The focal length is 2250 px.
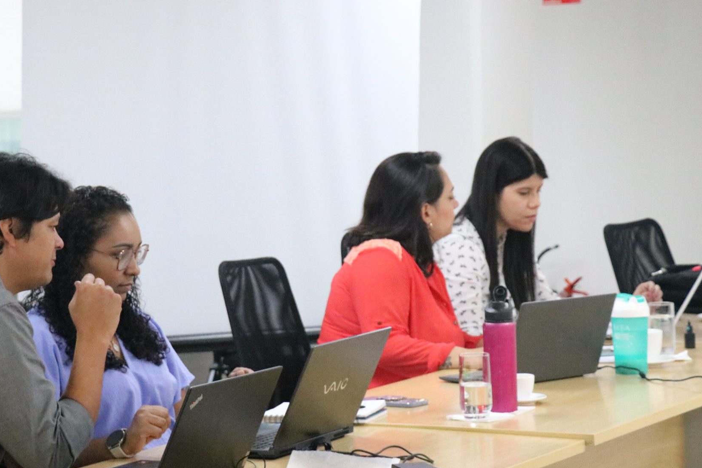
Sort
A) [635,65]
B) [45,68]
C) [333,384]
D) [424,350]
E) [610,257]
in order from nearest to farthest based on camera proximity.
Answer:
[333,384], [424,350], [45,68], [610,257], [635,65]

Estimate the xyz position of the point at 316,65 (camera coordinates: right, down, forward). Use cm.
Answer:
(-13, -64, 854)

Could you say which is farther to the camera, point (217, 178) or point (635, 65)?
point (635, 65)

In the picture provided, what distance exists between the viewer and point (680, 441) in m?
5.45

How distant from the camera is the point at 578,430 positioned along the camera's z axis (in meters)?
4.45

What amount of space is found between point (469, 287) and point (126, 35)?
1804 millimetres

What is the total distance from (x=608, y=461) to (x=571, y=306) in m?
0.43

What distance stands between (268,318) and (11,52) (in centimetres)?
234

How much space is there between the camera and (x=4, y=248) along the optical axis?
160 inches

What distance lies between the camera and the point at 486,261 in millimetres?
6815

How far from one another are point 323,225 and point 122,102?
1136mm

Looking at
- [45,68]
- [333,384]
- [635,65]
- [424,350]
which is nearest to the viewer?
[333,384]

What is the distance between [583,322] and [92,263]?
128 cm

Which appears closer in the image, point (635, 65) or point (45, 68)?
point (45, 68)

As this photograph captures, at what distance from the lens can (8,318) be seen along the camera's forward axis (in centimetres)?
390

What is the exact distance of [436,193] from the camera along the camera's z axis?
6244mm

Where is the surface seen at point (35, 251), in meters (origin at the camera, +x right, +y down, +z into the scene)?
(-0.58, 0.03, 4.09)

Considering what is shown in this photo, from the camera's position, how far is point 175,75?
26.2 feet

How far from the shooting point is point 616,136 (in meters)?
12.4

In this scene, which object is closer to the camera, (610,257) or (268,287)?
(268,287)

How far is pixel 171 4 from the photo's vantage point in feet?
26.1

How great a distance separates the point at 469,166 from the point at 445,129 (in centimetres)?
21

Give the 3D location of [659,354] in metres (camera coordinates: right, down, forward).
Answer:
(0.80, 0.31, 5.84)
